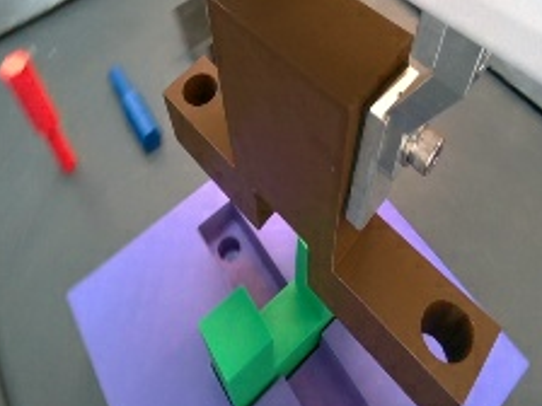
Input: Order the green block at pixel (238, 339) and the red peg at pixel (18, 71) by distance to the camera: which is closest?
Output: green block
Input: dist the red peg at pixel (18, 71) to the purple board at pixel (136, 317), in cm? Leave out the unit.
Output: 18.8
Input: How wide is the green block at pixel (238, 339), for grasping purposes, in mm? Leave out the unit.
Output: 32
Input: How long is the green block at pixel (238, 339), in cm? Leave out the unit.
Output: 5.8
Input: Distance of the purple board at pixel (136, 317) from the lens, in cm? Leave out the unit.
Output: 26.6
